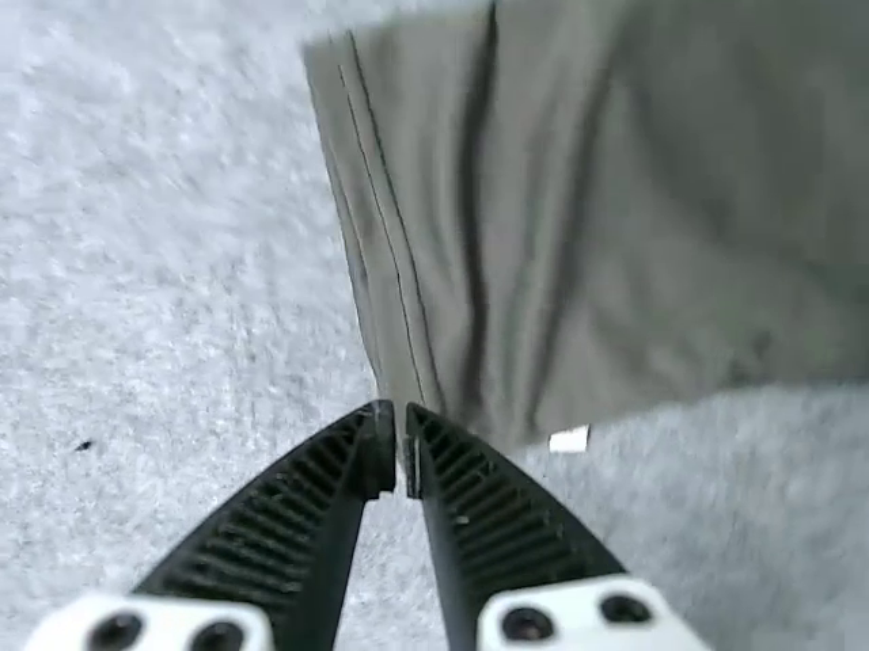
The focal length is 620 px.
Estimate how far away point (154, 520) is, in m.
0.261
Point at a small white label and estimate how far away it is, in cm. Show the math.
Pixel: (569, 437)
Opposite edges: (549, 439), (587, 439)
Size in the image = 587 - 549 = 38 px
True size ≈ 1.5 cm
Distance from the camera = focal length · true size / size in the image = 620 · 1.5 / 38 = 24.5 cm
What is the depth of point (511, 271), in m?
0.233
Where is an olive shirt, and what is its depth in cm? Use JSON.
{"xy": [611, 204], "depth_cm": 22.7}
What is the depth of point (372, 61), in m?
0.222
